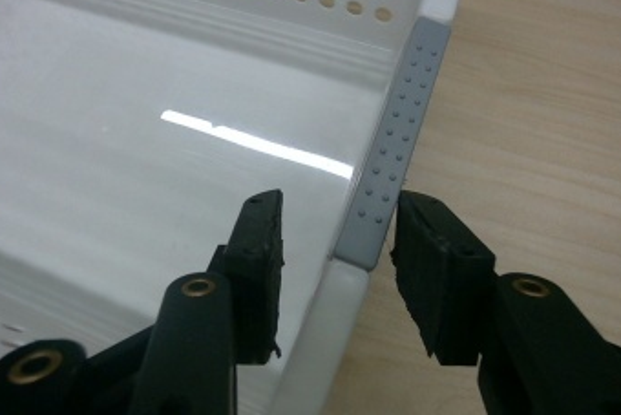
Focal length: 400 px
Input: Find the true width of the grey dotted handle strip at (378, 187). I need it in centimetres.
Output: about 1.0 centimetres
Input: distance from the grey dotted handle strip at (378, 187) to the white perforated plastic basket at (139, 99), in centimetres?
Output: about 16.4 centimetres
